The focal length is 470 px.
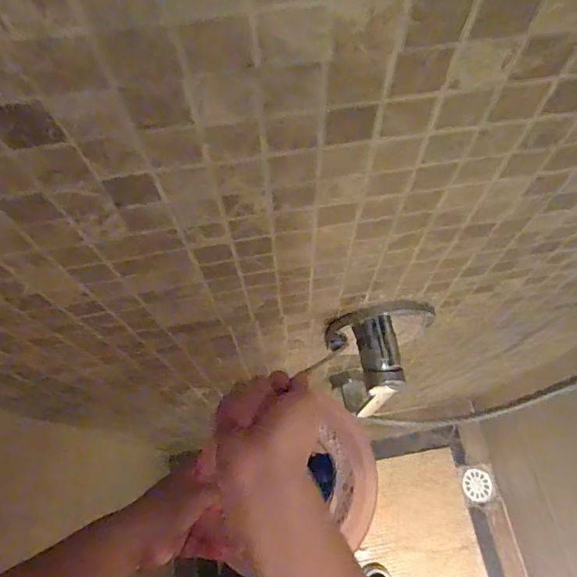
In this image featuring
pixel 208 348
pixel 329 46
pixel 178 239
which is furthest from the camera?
pixel 208 348

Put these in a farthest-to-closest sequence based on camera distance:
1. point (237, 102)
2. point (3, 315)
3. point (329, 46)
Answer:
point (3, 315) → point (237, 102) → point (329, 46)

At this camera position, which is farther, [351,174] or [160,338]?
[160,338]

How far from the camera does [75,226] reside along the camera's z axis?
10.42 inches

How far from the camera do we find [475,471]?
143.8 centimetres

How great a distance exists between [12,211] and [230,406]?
25.5 cm

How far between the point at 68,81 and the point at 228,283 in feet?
0.711

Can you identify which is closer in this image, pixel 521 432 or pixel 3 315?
pixel 3 315

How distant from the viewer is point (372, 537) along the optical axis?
133.6 centimetres

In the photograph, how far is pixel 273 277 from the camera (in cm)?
37.5

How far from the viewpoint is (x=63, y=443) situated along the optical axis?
0.708 meters

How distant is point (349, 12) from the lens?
16.1cm

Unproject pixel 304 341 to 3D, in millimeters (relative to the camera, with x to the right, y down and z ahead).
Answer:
(20, 61, 559)

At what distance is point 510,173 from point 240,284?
0.211 m

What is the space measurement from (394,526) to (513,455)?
0.380 m

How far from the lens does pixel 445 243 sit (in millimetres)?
364

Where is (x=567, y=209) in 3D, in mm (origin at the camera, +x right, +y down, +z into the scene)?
(208, -59, 342)

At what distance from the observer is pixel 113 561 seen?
18.52 inches

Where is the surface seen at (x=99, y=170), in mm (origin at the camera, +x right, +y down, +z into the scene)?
(-91, -57, 224)

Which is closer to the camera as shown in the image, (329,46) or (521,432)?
(329,46)

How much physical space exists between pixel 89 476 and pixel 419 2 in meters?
0.771

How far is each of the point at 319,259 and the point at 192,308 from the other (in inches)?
4.81

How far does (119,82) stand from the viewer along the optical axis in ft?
0.584
